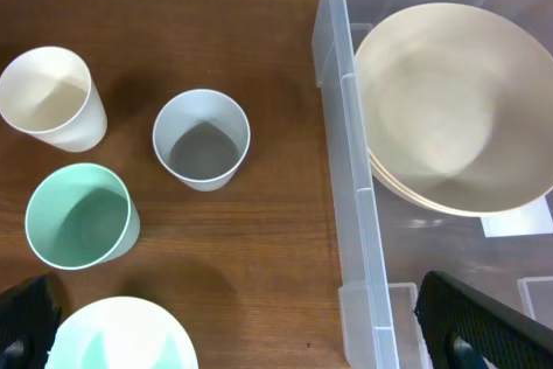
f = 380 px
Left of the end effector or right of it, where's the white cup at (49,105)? Left
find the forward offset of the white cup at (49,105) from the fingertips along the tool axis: 272mm
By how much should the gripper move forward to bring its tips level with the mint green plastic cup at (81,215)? 217mm
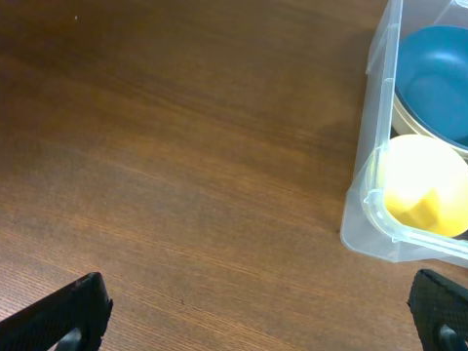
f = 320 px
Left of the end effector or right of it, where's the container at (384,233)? Right
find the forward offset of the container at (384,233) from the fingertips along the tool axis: 145mm
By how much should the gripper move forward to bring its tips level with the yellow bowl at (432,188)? 267mm
